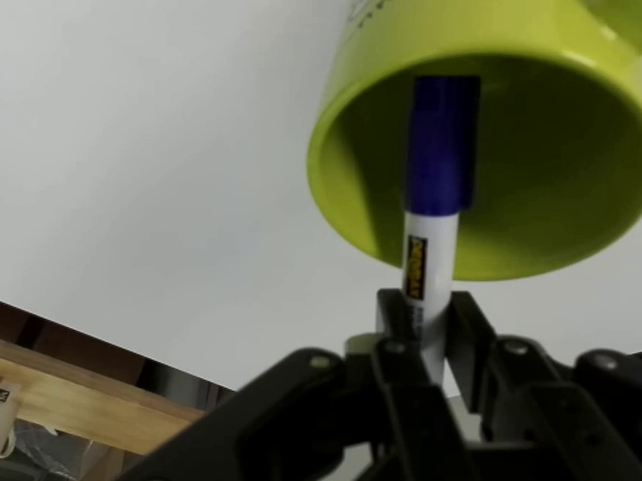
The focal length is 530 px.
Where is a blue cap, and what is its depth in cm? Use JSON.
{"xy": [447, 95], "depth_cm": 13.9}
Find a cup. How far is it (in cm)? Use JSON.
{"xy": [569, 131], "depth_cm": 16.0}
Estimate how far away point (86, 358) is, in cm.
143.3
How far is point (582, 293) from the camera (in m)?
0.34
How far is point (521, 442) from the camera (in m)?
0.10
